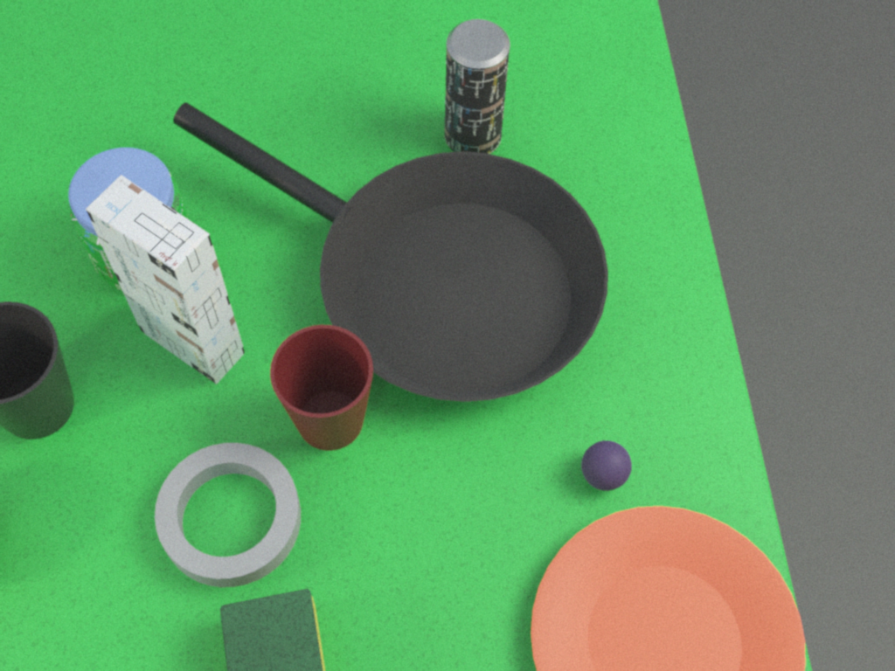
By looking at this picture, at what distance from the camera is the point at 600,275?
1.010 m

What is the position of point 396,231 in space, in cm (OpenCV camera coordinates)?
(-4.5, -9.2, 106.9)

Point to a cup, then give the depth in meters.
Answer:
(323, 383), 0.987 meters

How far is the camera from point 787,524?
170.7 cm

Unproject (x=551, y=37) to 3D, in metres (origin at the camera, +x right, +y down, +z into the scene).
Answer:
(0.102, -0.291, 1.179)

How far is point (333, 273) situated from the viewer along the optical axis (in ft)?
3.332

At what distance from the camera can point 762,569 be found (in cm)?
92.1

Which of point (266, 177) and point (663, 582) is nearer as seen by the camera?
point (663, 582)

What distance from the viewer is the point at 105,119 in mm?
1125

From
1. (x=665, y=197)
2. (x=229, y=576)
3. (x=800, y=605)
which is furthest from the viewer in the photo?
(x=800, y=605)

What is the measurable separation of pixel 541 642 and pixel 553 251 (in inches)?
13.63

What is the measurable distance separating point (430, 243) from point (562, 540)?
28.9 centimetres

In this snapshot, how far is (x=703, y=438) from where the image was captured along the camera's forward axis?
0.988 metres

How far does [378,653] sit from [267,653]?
8.8 centimetres

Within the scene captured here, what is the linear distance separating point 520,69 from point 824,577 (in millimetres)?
904

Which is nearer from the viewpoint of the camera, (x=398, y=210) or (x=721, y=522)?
(x=721, y=522)

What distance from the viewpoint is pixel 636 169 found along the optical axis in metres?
1.109

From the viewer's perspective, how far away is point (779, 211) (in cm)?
194.8
